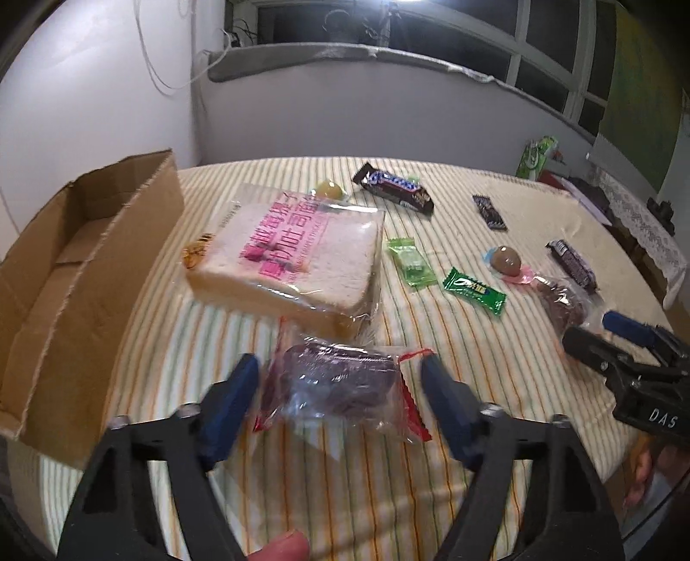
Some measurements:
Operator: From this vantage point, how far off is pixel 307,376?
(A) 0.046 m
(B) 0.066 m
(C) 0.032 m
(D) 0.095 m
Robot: D
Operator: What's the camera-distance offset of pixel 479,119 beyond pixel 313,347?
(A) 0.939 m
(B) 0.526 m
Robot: B
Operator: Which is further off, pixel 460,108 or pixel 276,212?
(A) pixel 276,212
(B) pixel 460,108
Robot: B
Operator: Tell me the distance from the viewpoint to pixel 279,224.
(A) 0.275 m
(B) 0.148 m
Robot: B
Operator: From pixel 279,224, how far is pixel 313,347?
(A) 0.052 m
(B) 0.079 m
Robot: B
